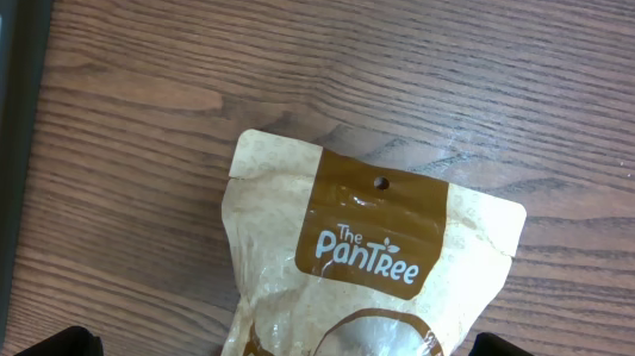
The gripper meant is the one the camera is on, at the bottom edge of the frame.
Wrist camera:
- How much do the fingers need to go left or right to get in line with the packet (centimeters)? Roughly is fine.
- Right by 5 cm
- How far ahead, along the approach direction, is the packet from the gripper fingers (centimeters)? Roughly is fine.
- 9 cm
